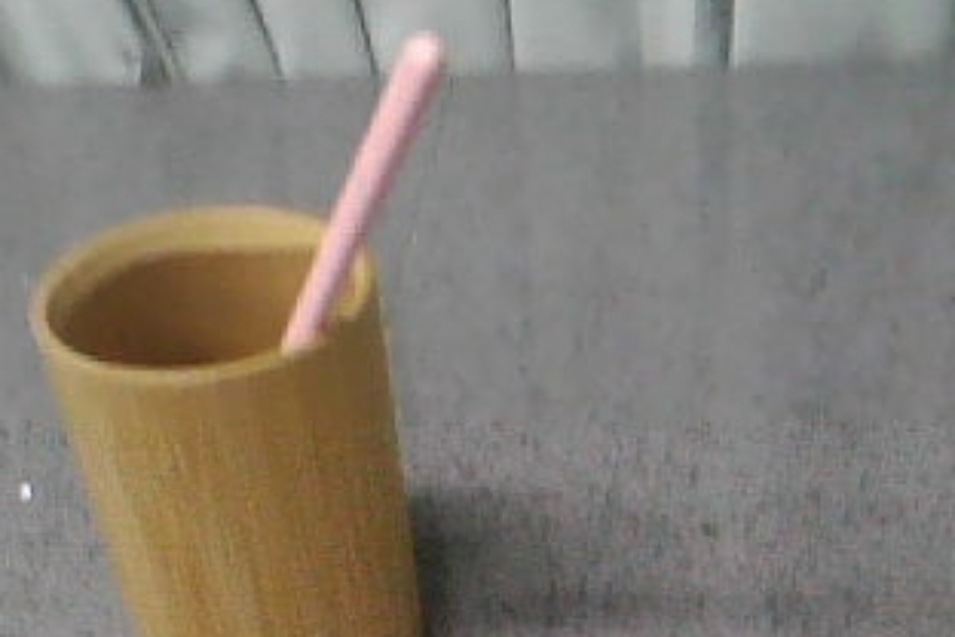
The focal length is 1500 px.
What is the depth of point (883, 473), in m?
0.50
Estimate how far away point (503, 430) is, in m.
0.53
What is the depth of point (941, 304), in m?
0.57
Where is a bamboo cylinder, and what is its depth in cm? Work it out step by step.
Pixel: (231, 473)
Endpoints: (100, 523), (396, 424)
Size in pixels = √((396 - 100)² + (523 - 424)²) = 312 px
Physical size ≈ 7.8 cm
Depth = focal length · physical size / size in pixels = 1500 · 7.8 / 312 = 37.5 cm
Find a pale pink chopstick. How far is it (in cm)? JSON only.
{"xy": [365, 197], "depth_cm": 30.9}
